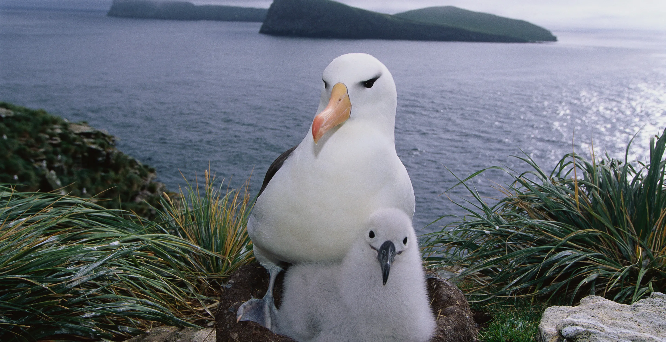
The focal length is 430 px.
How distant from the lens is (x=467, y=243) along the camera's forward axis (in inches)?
144

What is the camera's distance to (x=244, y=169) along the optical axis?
10336 millimetres

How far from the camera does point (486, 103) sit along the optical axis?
638 inches

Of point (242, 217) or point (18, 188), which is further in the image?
point (18, 188)

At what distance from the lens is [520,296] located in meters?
3.06

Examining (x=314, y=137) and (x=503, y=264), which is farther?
(x=503, y=264)

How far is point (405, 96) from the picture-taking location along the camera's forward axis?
16.8 metres

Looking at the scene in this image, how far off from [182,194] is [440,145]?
8.32 meters

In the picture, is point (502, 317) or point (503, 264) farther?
point (503, 264)

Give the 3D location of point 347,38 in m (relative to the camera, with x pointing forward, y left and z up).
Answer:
(35.34, -1.24, 10.99)

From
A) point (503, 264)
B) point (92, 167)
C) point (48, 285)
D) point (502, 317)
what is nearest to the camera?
point (48, 285)

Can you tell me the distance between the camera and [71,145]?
9.22 m

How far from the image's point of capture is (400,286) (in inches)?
83.2

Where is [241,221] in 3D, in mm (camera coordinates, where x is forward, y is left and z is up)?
(3654, 786, -435)

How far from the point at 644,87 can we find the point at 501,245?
22.5 meters

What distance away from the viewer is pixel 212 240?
340 centimetres

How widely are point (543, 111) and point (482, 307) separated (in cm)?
1392

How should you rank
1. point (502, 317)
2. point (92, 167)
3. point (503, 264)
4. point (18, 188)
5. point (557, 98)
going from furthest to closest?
point (557, 98), point (92, 167), point (18, 188), point (503, 264), point (502, 317)

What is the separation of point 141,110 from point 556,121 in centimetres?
1601

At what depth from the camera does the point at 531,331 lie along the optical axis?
105 inches

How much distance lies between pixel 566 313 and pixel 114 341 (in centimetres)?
256

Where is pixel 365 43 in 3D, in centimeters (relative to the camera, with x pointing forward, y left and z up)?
(3275, -246, 978)

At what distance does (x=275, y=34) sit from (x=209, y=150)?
39001mm
